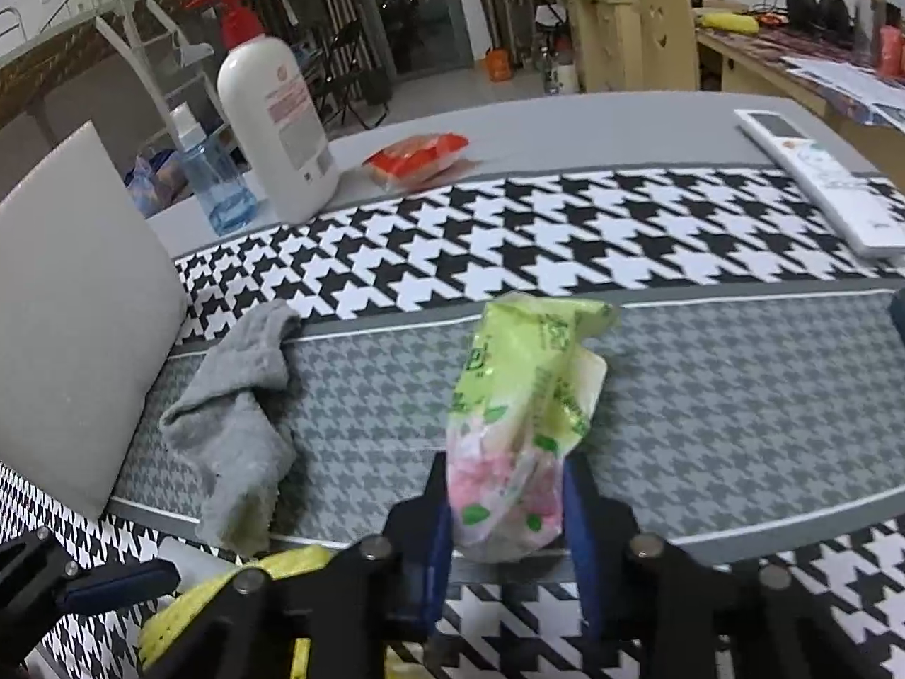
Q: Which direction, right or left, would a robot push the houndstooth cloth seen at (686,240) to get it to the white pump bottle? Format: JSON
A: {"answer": "left"}
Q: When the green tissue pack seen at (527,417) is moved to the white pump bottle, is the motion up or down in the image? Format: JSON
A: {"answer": "up"}
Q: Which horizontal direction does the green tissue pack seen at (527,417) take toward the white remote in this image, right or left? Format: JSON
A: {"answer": "right"}
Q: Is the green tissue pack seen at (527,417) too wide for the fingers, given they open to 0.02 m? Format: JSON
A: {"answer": true}
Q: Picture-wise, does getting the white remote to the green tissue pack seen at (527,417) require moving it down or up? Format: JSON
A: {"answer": "down"}
